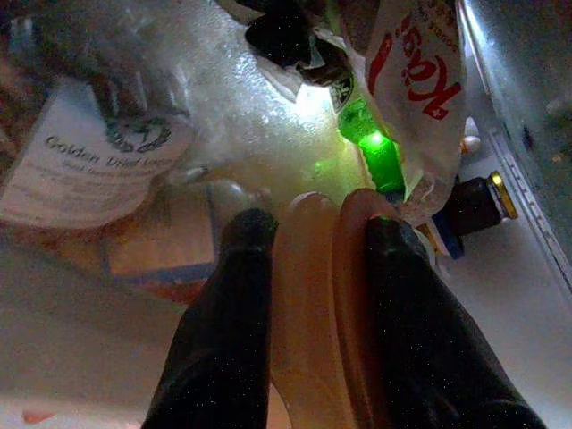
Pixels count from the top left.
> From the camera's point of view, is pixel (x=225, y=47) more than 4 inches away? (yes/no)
yes
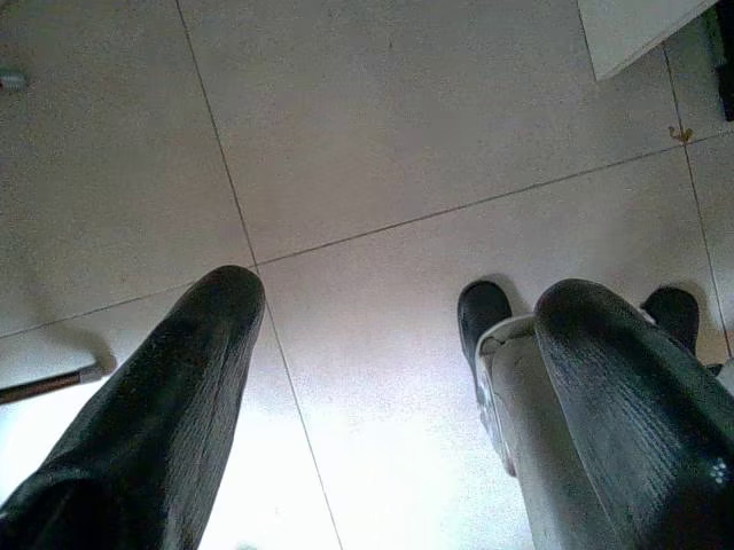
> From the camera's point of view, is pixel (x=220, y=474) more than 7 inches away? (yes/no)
no
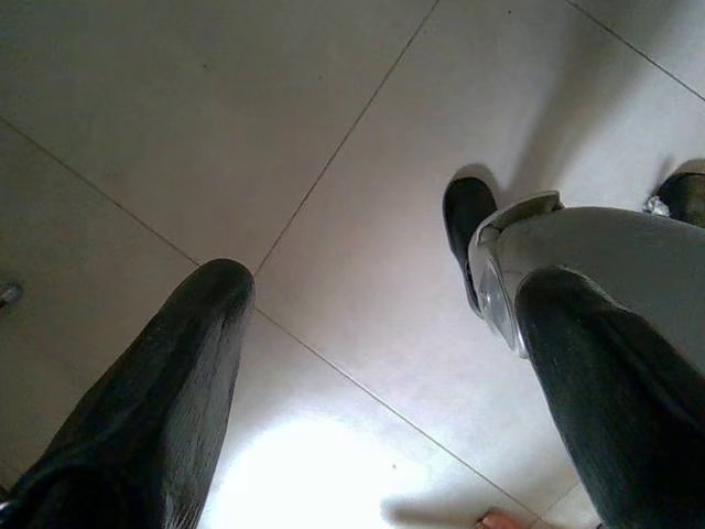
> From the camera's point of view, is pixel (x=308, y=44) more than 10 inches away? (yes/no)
yes
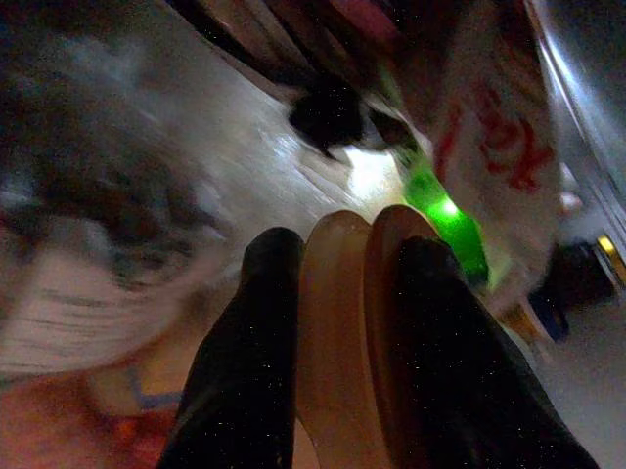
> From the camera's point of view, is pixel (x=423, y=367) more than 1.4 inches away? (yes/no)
yes
